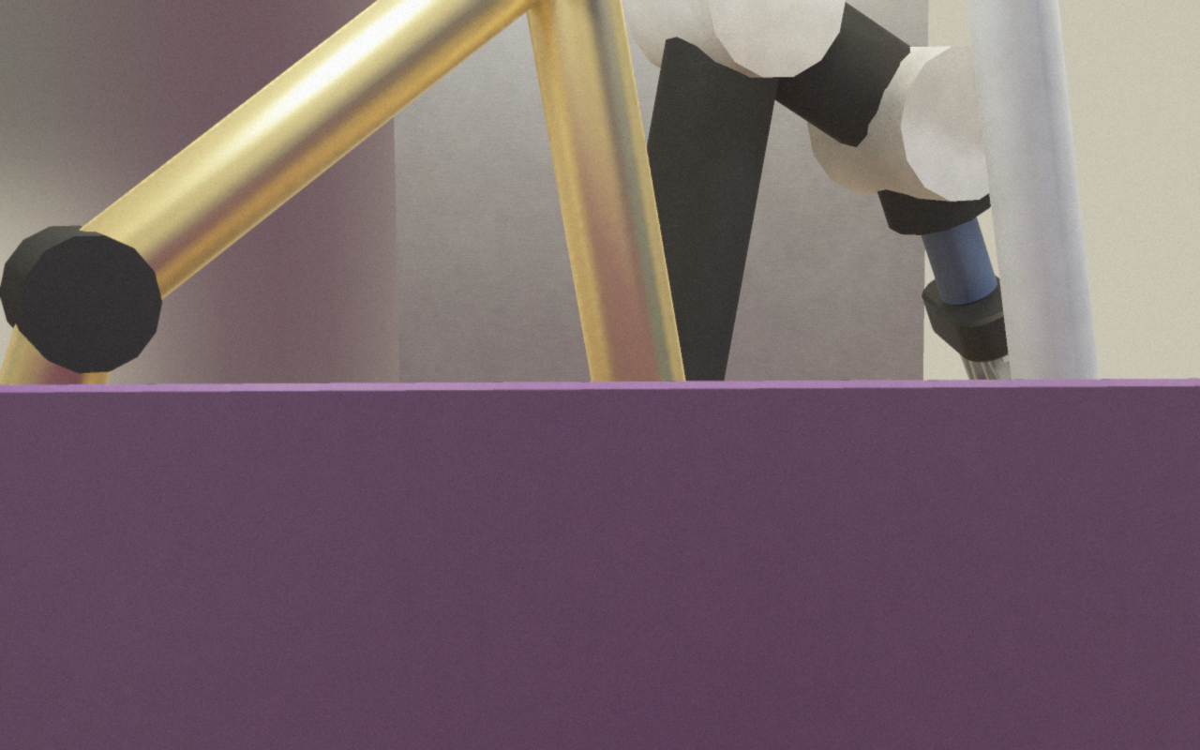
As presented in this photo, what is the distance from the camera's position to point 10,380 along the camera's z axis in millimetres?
1093

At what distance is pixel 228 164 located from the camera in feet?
3.653

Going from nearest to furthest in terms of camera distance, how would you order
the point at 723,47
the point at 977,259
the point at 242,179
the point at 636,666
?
the point at 636,666
the point at 242,179
the point at 723,47
the point at 977,259

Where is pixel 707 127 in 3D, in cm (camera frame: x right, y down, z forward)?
(7.3, -16.8, 146.9)

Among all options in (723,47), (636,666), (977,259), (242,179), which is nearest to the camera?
(636,666)

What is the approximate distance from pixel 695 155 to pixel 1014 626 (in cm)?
67.7

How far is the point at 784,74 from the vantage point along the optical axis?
57.64 inches

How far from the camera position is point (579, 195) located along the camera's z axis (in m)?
1.213

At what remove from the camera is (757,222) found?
8.241 ft

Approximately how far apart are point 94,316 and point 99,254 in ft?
0.102

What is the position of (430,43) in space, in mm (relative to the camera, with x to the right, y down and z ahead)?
(-90, -177, 1151)

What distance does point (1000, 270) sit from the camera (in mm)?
1358

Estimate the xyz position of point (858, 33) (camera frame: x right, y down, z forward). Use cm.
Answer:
(17.9, -23.7, 149.7)

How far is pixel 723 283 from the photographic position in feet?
4.869

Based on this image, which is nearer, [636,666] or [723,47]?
[636,666]

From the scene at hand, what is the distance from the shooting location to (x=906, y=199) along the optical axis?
1.545 m

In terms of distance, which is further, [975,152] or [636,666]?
[975,152]

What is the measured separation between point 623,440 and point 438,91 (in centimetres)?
170.3

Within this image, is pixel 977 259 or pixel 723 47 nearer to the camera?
pixel 723 47

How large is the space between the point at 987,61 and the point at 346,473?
24.37 inches

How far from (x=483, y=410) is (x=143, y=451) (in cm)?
13.4

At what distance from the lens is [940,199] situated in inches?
59.52

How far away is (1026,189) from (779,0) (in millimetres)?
237
